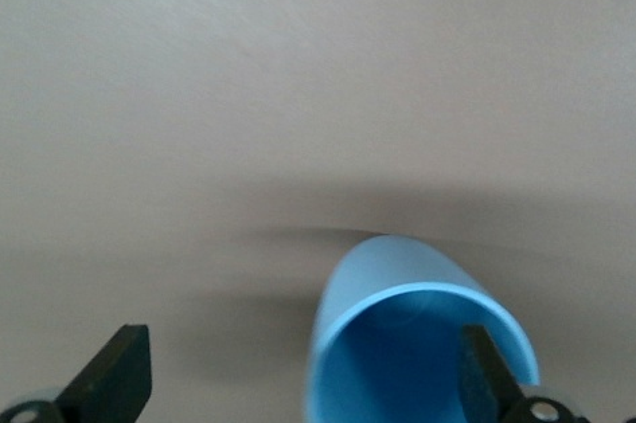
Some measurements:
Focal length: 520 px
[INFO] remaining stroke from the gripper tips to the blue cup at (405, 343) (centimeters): 9.6
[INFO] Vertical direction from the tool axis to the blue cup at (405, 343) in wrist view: down
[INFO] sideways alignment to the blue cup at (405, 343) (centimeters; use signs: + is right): +4.5
